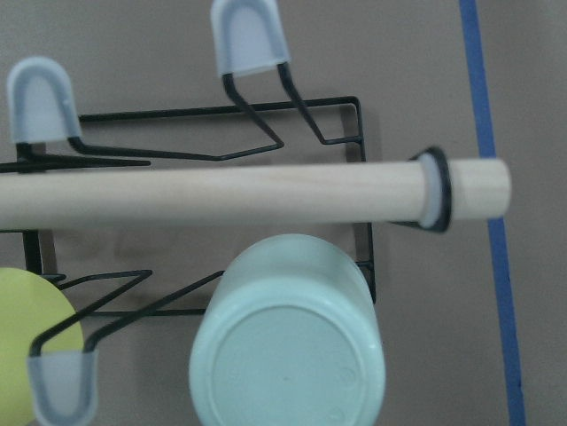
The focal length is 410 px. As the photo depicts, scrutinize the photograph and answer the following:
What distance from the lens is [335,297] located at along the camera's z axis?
0.391 ft

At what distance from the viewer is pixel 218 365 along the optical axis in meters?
0.120

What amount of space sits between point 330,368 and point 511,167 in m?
0.210

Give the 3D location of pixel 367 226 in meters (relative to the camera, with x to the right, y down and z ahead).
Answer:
(0.055, 0.008, 0.269)

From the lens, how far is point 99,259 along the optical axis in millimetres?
283

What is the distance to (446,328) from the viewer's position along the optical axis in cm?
26.7

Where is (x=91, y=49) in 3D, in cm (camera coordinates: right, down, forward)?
(-13.3, -11.4, 28.4)

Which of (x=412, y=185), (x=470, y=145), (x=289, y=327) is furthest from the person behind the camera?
(x=470, y=145)

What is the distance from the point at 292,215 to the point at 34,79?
8.9cm

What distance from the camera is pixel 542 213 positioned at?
0.262m

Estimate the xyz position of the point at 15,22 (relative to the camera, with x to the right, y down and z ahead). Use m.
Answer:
(-0.189, -0.135, 0.288)

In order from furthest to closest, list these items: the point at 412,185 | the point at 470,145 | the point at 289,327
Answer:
1. the point at 470,145
2. the point at 289,327
3. the point at 412,185

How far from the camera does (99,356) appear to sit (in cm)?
28.5

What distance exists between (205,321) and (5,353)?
0.095 m

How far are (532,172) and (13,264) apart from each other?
356 mm

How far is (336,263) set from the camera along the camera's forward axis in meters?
0.151

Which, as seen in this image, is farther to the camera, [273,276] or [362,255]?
[362,255]

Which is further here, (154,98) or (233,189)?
(154,98)

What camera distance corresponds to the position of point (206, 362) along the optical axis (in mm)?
120

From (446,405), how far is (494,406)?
0.031 metres

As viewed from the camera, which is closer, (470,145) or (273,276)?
(273,276)

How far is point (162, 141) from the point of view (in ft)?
0.920

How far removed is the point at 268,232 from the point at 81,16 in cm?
19.8
